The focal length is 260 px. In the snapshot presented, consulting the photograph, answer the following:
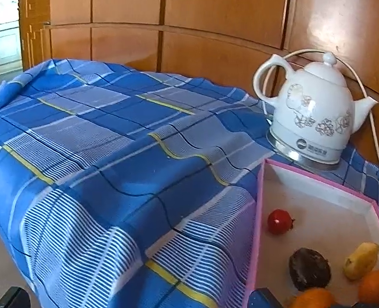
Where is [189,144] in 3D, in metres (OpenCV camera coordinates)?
(0.001, -0.013, 0.386)

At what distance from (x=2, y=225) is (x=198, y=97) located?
49.4cm

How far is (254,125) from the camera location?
50.3 centimetres

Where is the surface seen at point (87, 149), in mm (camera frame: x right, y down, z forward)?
(-139, -9, 340)

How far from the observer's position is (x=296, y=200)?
0.31 meters

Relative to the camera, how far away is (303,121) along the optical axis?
0.39 metres

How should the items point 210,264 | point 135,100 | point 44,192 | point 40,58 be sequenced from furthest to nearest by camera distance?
point 40,58, point 135,100, point 44,192, point 210,264

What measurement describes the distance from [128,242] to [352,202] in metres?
0.30

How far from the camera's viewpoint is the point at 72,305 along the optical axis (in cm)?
17.9

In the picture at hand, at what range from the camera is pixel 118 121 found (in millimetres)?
441

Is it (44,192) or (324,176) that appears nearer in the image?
(44,192)

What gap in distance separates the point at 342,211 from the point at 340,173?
0.14 metres

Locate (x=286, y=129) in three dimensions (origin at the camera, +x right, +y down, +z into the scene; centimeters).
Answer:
(16.5, -4.8, 42.6)

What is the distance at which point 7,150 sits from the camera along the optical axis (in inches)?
12.79

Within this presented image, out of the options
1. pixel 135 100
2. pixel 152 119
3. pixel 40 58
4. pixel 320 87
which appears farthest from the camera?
pixel 40 58

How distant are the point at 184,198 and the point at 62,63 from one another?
2.136 feet

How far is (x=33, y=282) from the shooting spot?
0.777ft

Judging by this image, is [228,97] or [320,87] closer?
[320,87]

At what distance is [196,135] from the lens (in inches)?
16.05

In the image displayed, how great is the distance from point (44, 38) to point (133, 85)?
36.22 inches

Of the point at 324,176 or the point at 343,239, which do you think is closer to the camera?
the point at 343,239

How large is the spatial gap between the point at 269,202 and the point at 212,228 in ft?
0.33

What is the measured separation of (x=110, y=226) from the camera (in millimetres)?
225
